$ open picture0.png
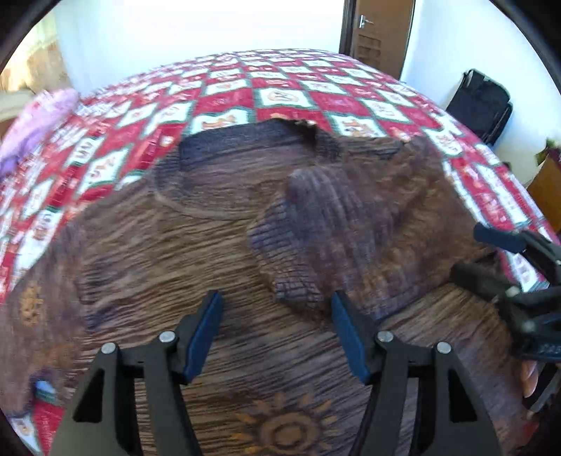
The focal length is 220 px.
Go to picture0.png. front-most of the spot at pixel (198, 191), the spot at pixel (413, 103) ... The spot at pixel (198, 191).
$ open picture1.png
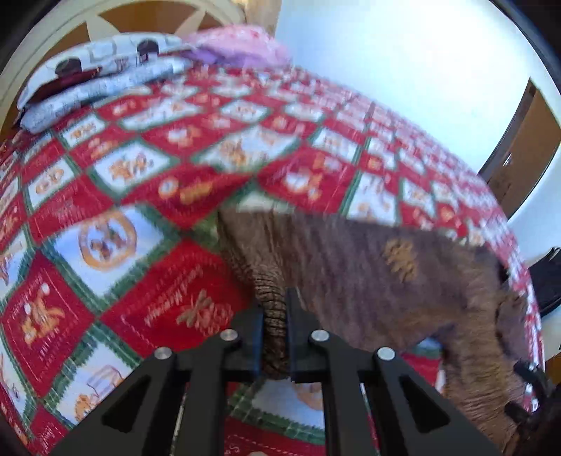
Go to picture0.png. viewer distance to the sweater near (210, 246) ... 14 cm.
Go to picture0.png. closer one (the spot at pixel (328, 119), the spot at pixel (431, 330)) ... The spot at pixel (431, 330).
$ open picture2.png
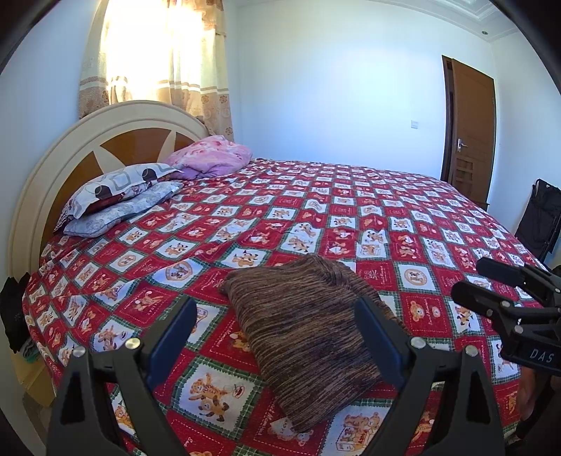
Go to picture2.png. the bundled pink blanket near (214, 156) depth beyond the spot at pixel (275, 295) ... 89 cm.
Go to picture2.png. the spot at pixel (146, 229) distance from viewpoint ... 57 cm.
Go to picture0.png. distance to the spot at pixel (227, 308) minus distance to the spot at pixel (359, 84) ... -28 cm.
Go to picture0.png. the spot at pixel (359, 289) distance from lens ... 12 cm.
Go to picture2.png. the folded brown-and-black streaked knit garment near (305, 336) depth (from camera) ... 22 cm.
